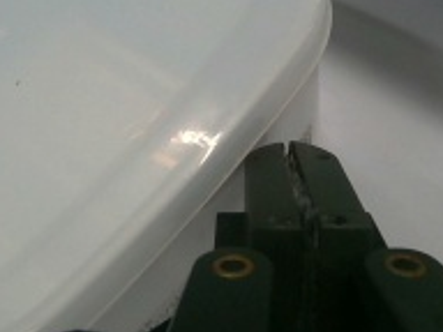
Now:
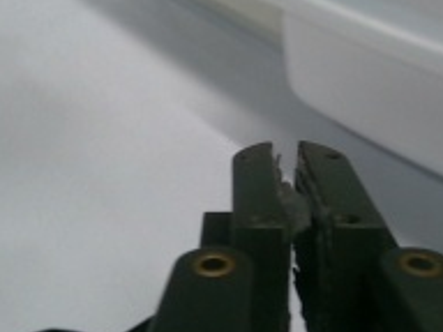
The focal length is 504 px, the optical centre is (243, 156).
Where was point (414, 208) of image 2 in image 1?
[358, 46]
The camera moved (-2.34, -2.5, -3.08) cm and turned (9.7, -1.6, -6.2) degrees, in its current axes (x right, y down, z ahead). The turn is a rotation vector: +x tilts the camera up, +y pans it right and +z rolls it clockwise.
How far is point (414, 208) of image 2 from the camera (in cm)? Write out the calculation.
In image 1: (358, 46)
Lens distortion: small
Without the rotation = (358, 46) rotated by (-9.7, 1.6, 6.2) degrees = (377, 146)
Shift in y = 146 - 208 = -62 px
Pixels from centre = 146 - 156 = -10 px
Depth = (focal length * move down - pixels from centre * move ahead) / shift = (504 * (-2.5) - (-10) * (-3.08)) / (-62) = (-1260 - 30.8) / (-62) = -1290.8 / (-62) = 20.8 cm
